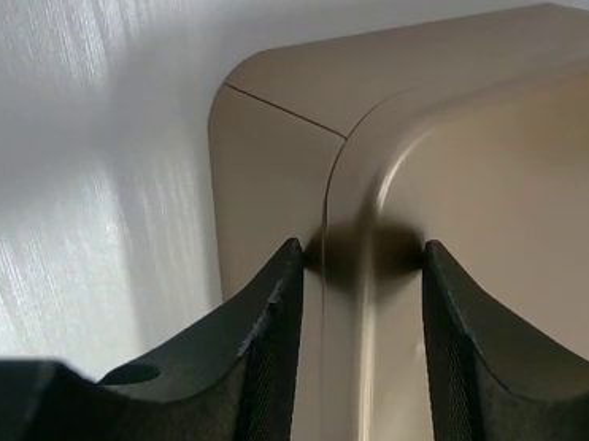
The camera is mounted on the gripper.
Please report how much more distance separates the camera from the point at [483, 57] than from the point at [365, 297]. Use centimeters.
3 centimeters
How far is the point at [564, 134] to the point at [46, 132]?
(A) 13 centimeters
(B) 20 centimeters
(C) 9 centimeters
A
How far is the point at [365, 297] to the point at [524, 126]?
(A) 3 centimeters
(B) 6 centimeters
B
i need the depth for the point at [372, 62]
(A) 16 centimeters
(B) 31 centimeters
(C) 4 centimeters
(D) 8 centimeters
A
